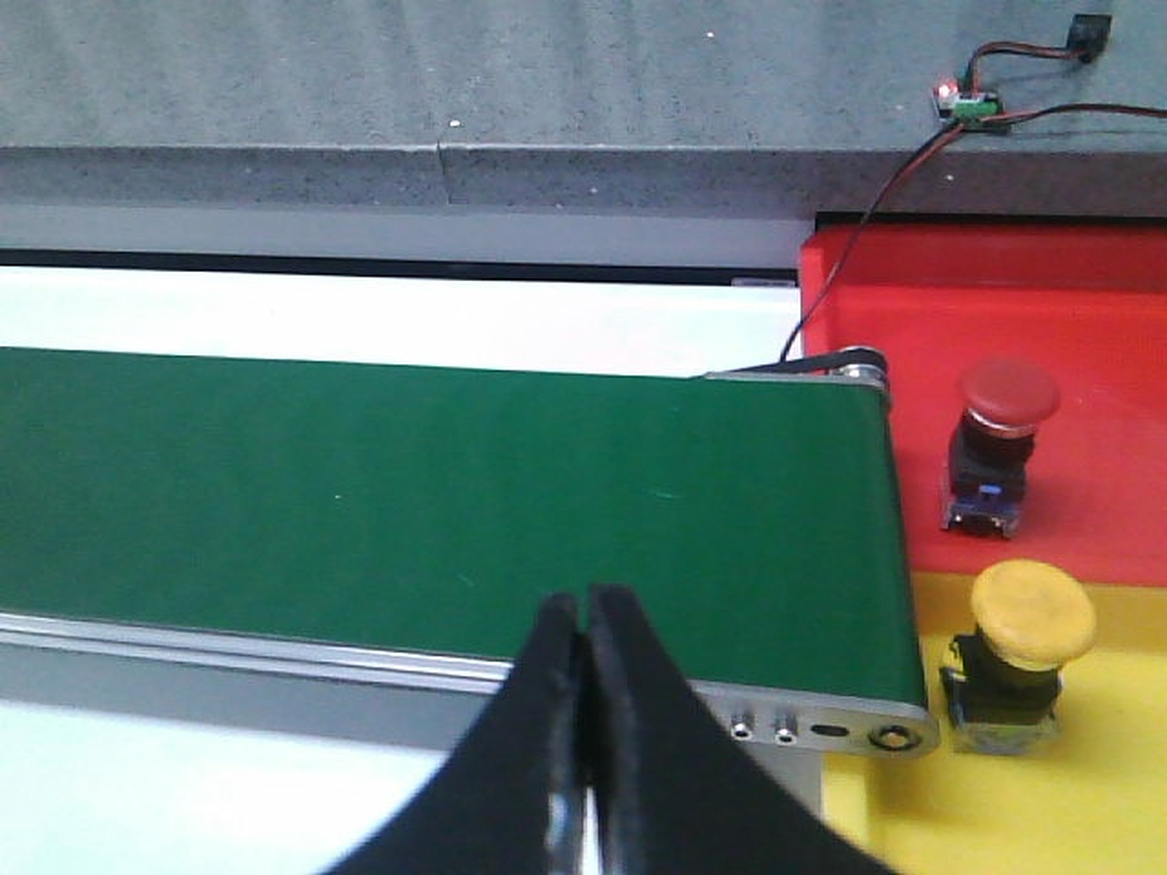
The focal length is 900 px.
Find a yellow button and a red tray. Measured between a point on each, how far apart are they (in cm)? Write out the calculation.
Yellow button: pixel (1031, 609), depth ~ 29.4 cm
Red tray: pixel (945, 296), depth ~ 53.1 cm
Offset across the image ~ 15.0 cm
Depth offset = 53.1 - 29.4 = 23.7 cm
Straight-line distance = sqrt(offset across the image**2 + depth offset**2) = sqrt(15.0**2 + 23.7**2) = 28.0 cm
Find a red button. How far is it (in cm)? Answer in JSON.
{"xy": [1007, 391], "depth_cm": 37.1}
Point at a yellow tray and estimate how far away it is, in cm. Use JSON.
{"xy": [1080, 806], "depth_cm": 32.3}
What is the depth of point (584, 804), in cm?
9.2
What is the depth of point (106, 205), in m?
0.602
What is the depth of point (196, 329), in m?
0.578
